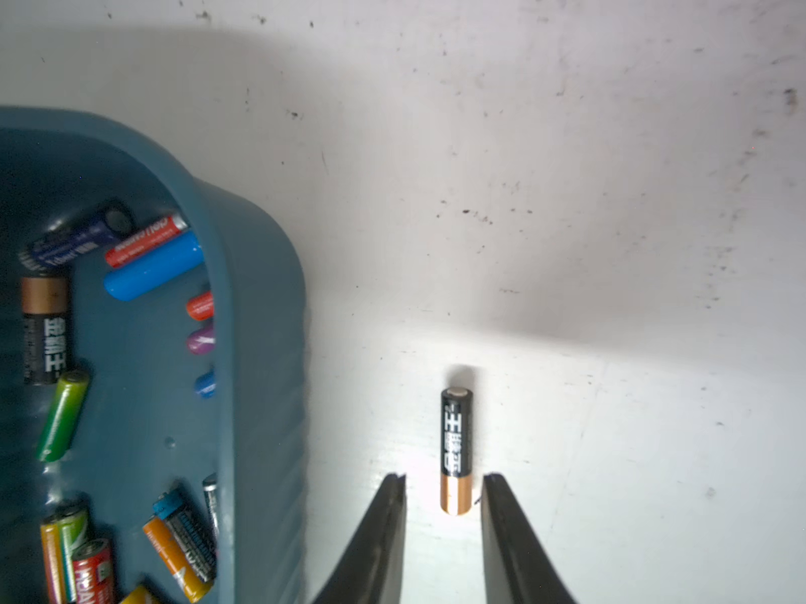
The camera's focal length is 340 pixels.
1. Which of the black-and-copper battery at pixel (456, 397) and the slim red battery at pixel (168, 227) has the smaller distance to the fingertips? Tell me briefly.
Looks like the black-and-copper battery.
2. Determine, in the wrist camera frame, whether the TCP must shift up or down to point straight at the teal storage box at pixel (40, 164). Tell me briefly.
Head up to aim at the teal storage box at pixel (40, 164).
3. Do we move right or left to line up with the teal storage box at pixel (40, 164)? Tell me briefly.
Left!
4. Given the gripper's current pointing direction, how far ahead of the fingertips is the teal storage box at pixel (40, 164)? I need it in metres. No need to be exact. Tell me briefly.
Roughly 0.07 metres.
